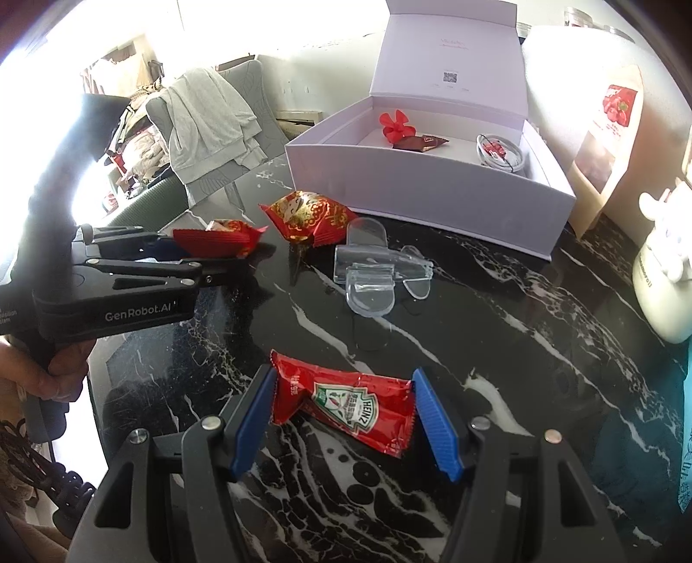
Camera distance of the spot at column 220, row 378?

13.7cm

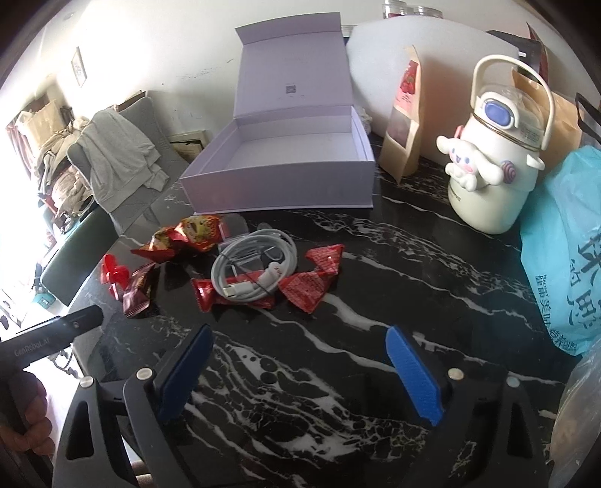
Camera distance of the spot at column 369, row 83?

30.3cm

